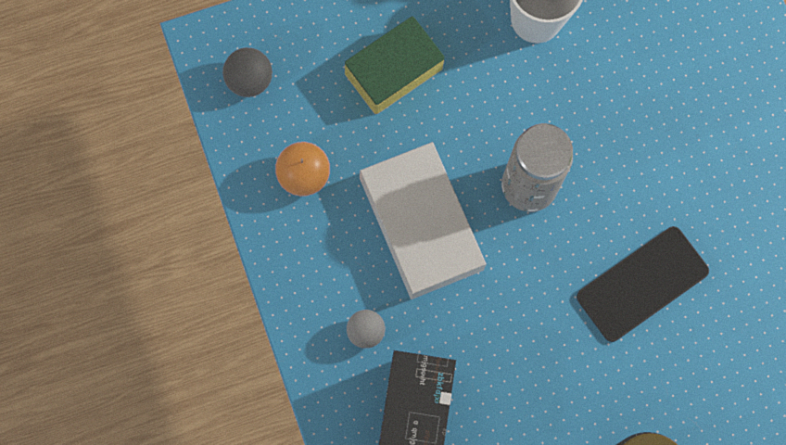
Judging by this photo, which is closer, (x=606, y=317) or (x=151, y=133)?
(x=606, y=317)

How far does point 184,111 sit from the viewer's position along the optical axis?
2847mm

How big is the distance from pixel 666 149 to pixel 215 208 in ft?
3.682

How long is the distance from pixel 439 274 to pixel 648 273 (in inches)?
9.47

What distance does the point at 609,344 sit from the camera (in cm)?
182.1

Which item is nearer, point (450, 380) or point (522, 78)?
point (450, 380)

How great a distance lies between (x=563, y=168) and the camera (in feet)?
5.627

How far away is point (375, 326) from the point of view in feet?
5.828

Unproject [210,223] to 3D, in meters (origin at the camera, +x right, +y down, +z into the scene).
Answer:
(-0.316, 0.002, 2.800)

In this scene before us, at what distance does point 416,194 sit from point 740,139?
1.277 feet

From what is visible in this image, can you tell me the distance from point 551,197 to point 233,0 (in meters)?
0.445

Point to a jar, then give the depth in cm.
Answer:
(537, 167), 171.4 cm

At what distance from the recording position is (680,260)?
1.838 m

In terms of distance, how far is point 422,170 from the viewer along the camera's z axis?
1.825 metres

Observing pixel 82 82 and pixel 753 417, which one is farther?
pixel 82 82

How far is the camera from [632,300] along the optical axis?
1825 millimetres

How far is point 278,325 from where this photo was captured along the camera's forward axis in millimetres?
1814

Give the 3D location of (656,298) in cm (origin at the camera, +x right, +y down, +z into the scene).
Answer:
(29.8, 8.6, 182.7)

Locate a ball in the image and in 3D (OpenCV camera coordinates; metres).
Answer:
(247, 72), at (-0.164, -0.169, 1.826)
